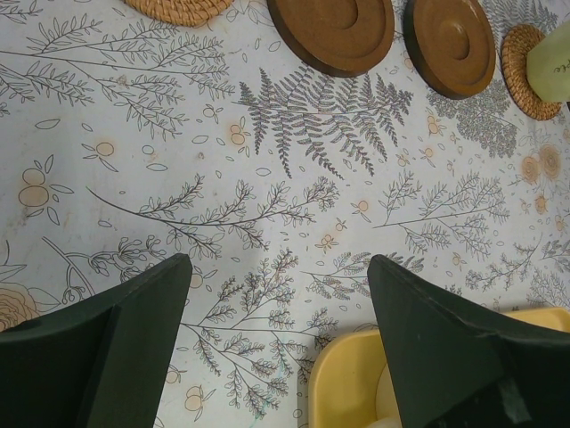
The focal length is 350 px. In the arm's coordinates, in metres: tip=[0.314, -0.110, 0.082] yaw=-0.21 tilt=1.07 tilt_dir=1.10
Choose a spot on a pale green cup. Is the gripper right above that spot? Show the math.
Pale green cup: pixel (556, 63)
Spot straight below the gripper: (229, 263)
Offset right in the image ≈ 0.301 m
Offset up in the image ≈ 0.191 m
Image right, in the arm's axes = (cos(yaw), sin(yaw)) = (cos(-0.21), sin(-0.21)) = (0.978, -0.208)
Image up, in the arm's axes = (-sin(yaw), cos(yaw)) = (0.208, 0.978)
Move = offset right · image right + offset up · image up = 0.301 · (0.978, -0.208) + 0.191 · (0.208, 0.978) = (0.334, 0.124) m
Target = tip + move = (0.314, -0.110) + (0.334, 0.124) = (0.648, 0.014) m
Distance to move = √(0.334² + 0.124²) = 0.356 m
Lined up (within 0.02 m)? 0.356 ≥ 0.02, so no
